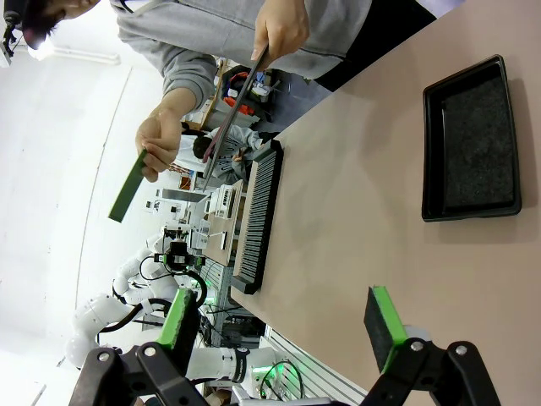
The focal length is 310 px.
Query: What's the depth of the surface at column 284, row 89 in this frame? Give it in cm.
Result: 404.6 centimetres
Query: What distance is the surface at column 53, row 218 from the camera at? Give it in cm.
Result: 434.7 centimetres
Query: closest to cam between the surface at column 496, row 257 and the surface at column 519, row 197?
Result: the surface at column 519, row 197
Query: Guess how far the surface at column 508, row 90 is from the lens. Give it in cm.
Result: 24.0 centimetres
Query: How far back from the lens is the surface at column 483, row 223? Give it in cm.
Result: 28.3 centimetres
